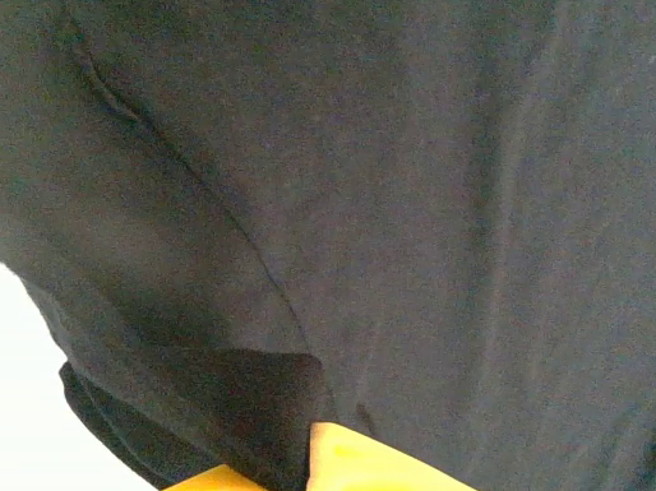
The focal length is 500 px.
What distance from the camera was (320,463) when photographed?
0.252ft

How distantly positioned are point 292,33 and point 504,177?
0.125 m

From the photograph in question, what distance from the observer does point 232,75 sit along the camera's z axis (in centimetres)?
17.2

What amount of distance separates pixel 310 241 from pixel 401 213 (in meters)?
0.046

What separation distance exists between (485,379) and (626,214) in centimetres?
12.3

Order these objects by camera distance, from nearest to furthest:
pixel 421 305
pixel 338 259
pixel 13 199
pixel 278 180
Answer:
pixel 13 199 → pixel 278 180 → pixel 338 259 → pixel 421 305

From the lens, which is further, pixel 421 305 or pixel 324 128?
pixel 421 305

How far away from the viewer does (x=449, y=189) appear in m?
0.235

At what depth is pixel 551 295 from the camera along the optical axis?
286mm

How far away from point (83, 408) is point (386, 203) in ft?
0.468

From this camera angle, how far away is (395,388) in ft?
0.817

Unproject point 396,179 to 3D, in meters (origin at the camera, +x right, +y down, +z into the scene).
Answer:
(0.029, -0.028, 0.220)

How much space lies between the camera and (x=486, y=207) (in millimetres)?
245

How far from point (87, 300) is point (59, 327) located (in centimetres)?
1.6

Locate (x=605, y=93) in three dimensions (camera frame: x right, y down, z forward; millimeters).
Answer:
(139, -76, 262)

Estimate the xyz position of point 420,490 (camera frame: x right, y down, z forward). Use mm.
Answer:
(13, 34, 68)

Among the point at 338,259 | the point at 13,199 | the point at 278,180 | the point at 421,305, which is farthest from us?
the point at 421,305

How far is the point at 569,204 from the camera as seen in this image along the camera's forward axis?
0.902ft

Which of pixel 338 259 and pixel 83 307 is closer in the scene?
pixel 83 307

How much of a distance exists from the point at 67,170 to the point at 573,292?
269 mm

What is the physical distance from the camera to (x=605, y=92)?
0.262 metres

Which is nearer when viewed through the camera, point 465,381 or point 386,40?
point 386,40

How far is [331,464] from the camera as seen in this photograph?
0.250ft
